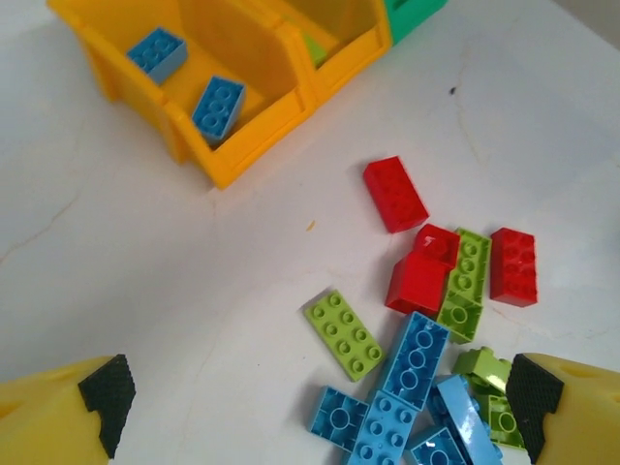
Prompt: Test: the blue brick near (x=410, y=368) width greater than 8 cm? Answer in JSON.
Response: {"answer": false}

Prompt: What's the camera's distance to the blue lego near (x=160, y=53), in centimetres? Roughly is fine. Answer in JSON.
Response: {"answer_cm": 34}

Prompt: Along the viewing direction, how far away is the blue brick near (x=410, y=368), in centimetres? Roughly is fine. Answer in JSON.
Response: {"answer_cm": 28}

